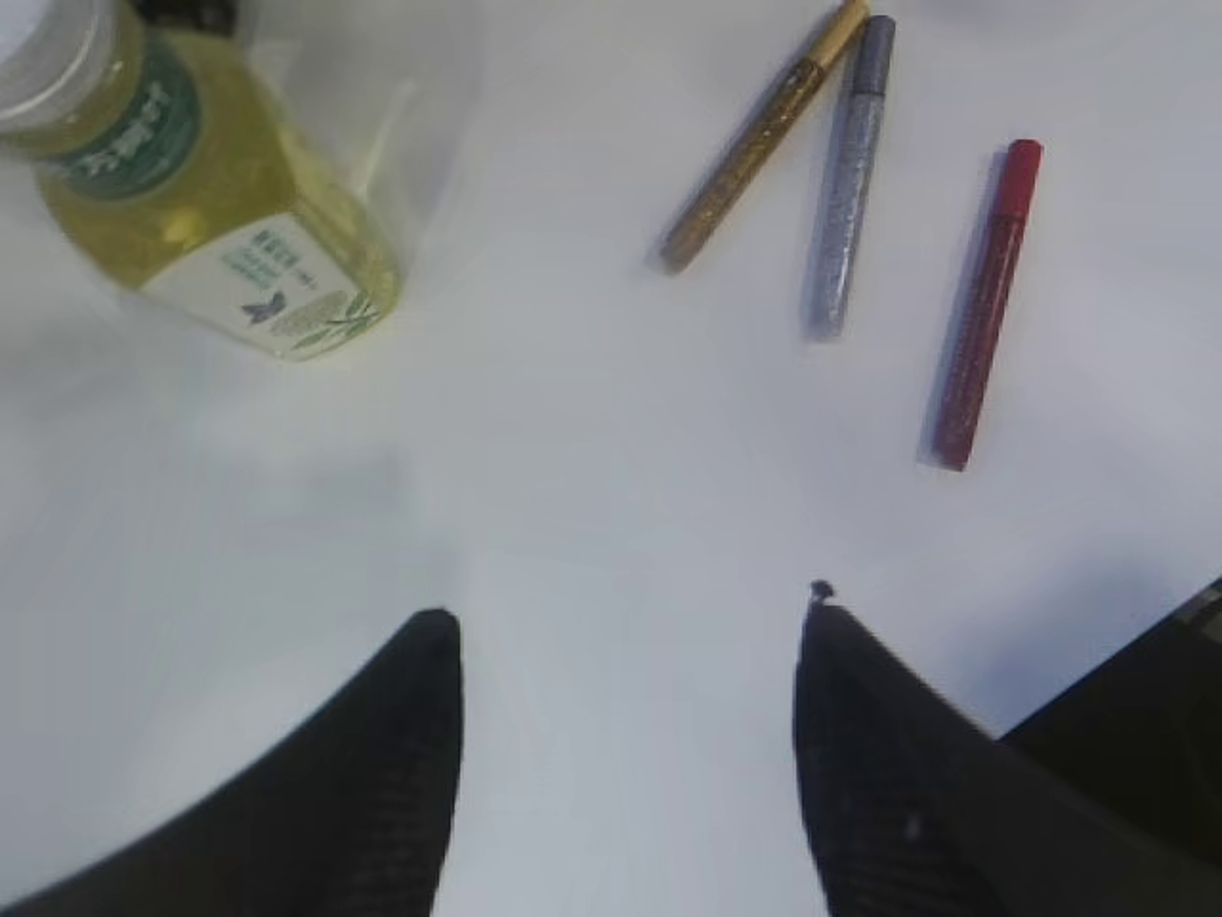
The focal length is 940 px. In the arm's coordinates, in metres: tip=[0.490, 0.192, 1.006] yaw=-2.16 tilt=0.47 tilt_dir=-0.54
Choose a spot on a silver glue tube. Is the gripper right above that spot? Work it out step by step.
Silver glue tube: at (863, 119)
Going straight down, the gripper lands at: (638, 573)
Offset right in the picture ≈ 0.087 m
Offset up in the picture ≈ 0.177 m
Picture right, in the arm's axes = (cos(yaw), sin(yaw)) = (cos(-2.16), sin(-2.16)) = (-0.556, -0.831)
Picture up, in the arm's axes = (-sin(yaw), cos(yaw)) = (0.831, -0.556)
Move = offset right * picture right + offset up * picture up = 0.087 * (-0.556, -0.831) + 0.177 * (0.831, -0.556) = (0.099, -0.171) m
Target = tip + move = (0.490, 0.192) + (0.099, -0.171) = (0.589, 0.021) m
Distance to move = sqrt(0.099^2 + (-0.171)^2) = 0.198 m
Lined up (within 0.02 m)? 0.198 >= 0.02, so no
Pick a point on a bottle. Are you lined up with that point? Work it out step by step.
Bottle: at (176, 176)
Going straight down, the gripper lands at: (638, 573)
Offset right in the picture ≈ -0.110 m
Offset up in the picture ≈ 0.101 m
Picture right, in the arm's axes = (cos(yaw), sin(yaw)) = (cos(-2.16), sin(-2.16)) = (-0.556, -0.831)
Picture up, in the arm's axes = (-sin(yaw), cos(yaw)) = (0.831, -0.556)
Move = offset right * picture right + offset up * picture up = -0.110 * (-0.556, -0.831) + 0.101 * (0.831, -0.556) = (0.145, 0.035) m
Target = tip + move = (0.490, 0.192) + (0.145, 0.035) = (0.635, 0.227) m
Distance to move = sqrt(0.145^2 + 0.035^2) = 0.149 m
Lined up (within 0.02 m)? 0.149 >= 0.02, so no
